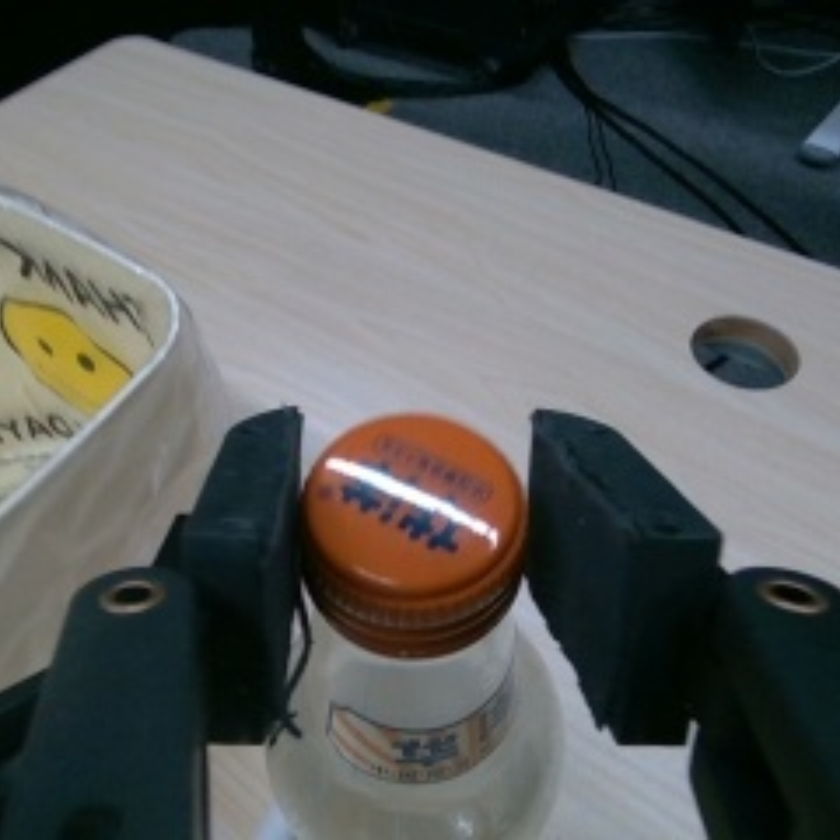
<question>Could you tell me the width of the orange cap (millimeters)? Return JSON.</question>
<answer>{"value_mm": 25}</answer>
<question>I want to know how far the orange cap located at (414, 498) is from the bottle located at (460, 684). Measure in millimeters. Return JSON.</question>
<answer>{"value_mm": 25}</answer>
